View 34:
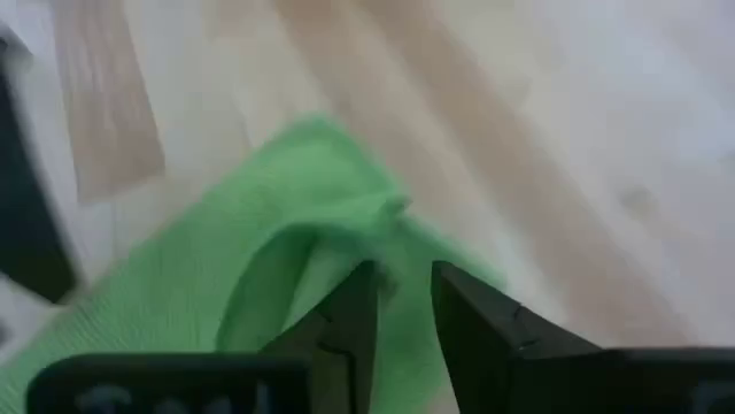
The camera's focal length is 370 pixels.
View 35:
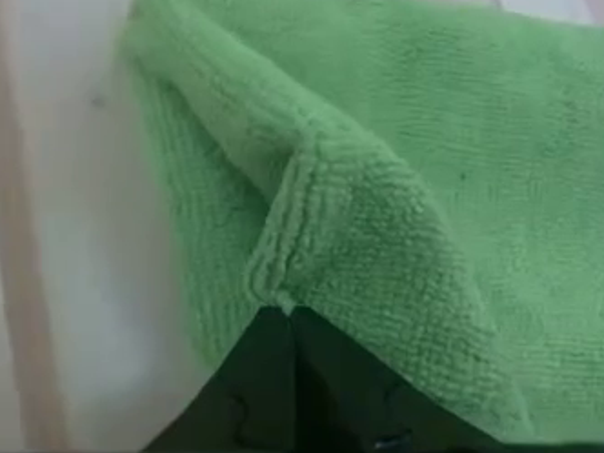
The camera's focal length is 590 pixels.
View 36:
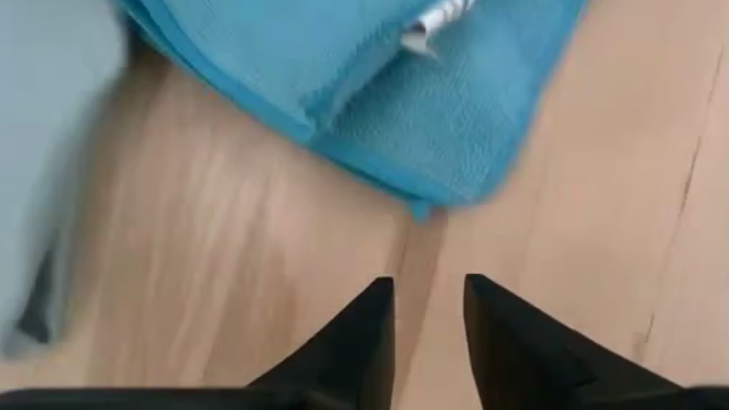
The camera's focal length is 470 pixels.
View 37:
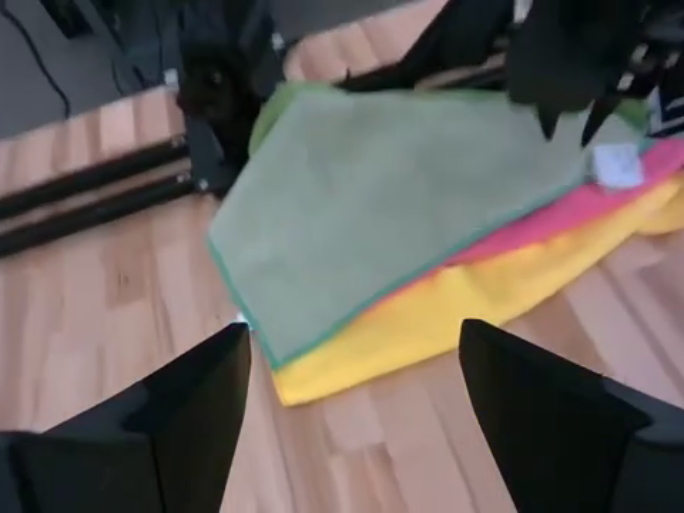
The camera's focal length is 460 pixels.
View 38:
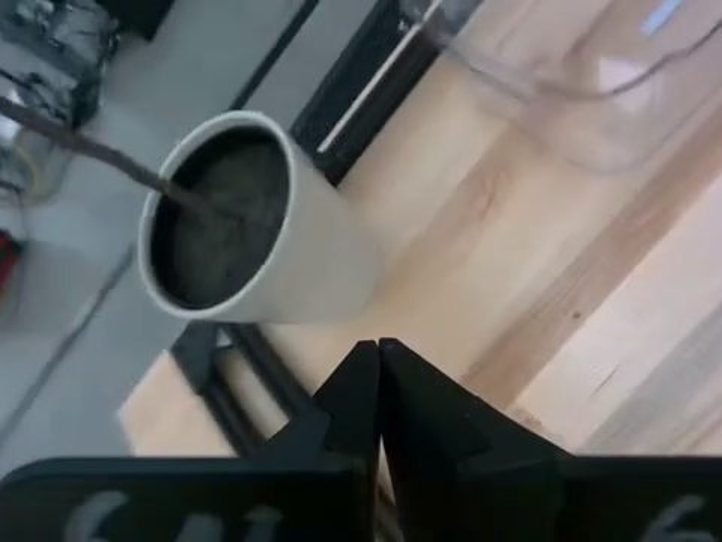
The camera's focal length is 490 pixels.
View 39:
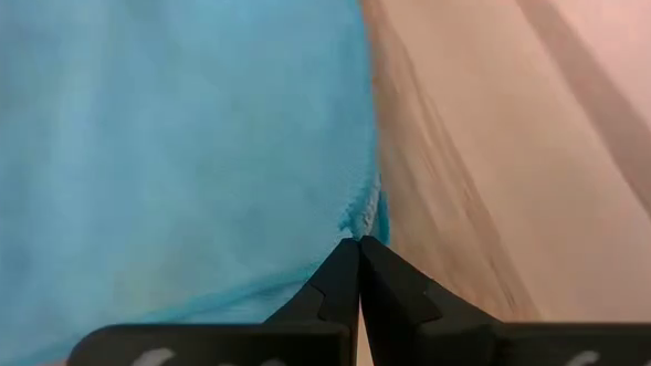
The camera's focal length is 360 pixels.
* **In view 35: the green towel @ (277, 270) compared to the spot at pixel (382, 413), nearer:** The spot at pixel (382, 413)
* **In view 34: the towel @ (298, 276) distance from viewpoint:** 15.4 centimetres
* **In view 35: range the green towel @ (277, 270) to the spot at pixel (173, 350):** 3.5 centimetres
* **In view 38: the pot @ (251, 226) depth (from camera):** 28.8 centimetres
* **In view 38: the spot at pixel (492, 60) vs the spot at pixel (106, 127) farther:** The spot at pixel (106, 127)
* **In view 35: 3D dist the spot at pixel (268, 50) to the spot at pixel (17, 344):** 8.7 centimetres
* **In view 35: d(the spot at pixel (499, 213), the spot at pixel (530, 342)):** 3.3 centimetres
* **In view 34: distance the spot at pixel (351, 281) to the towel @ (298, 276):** 7.2 centimetres
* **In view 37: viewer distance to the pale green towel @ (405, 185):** 40.5 centimetres
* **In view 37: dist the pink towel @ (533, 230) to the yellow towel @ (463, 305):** 9.2 centimetres
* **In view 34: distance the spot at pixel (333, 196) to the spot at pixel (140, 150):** 10.9 centimetres
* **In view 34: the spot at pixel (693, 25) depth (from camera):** 19.8 centimetres
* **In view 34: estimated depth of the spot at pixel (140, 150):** 19.2 centimetres
